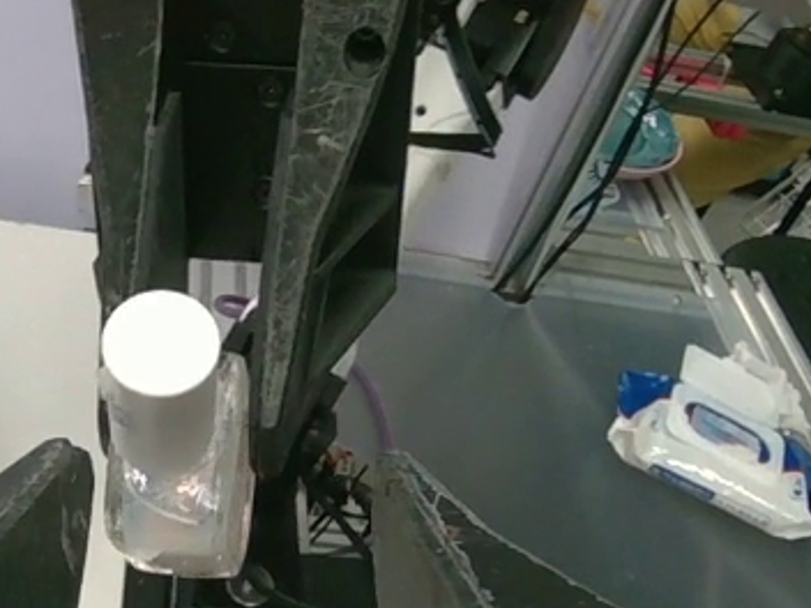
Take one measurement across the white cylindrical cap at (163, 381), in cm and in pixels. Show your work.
Actual size ≈ 1.3 cm
Opposite edges: (114, 381), (213, 381)
Size in pixels = 213 - 114 = 99 px
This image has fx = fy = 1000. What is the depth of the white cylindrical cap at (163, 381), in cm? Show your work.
Depth = focal length * actual size / size in pixels = 1000 * 1.3 / 99 = 13.1 cm
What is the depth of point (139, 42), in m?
0.193
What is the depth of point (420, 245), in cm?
92.1
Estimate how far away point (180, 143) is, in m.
0.208
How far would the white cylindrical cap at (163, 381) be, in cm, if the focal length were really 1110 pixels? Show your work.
Depth = focal length * actual size / size in pixels = 1110 * 1.3 / 99 = 14.6 cm
